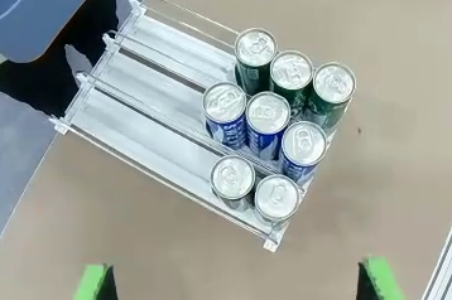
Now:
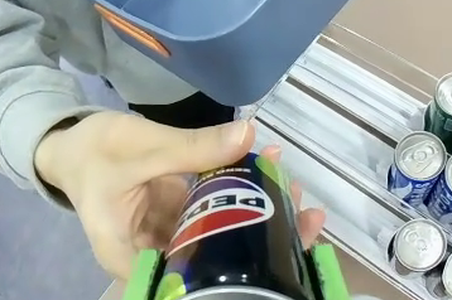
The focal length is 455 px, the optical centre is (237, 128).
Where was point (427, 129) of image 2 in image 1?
[236, 80]
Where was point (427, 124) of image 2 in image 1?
[237, 75]
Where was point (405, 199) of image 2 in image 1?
[224, 142]
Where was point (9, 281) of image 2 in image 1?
out of view
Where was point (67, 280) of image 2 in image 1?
out of view
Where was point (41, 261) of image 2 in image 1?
out of view
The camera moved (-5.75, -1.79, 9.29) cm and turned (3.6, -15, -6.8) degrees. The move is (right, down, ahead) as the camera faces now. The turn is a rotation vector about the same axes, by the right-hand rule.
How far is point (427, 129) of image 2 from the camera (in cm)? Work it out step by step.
Match in image 1: (236, 80)
Lens distortion: too large to triangulate
Estimated depth ~ 51.2 cm
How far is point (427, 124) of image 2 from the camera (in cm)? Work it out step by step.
Match in image 1: (237, 75)
Lens distortion: too large to triangulate
Estimated depth ~ 50.5 cm
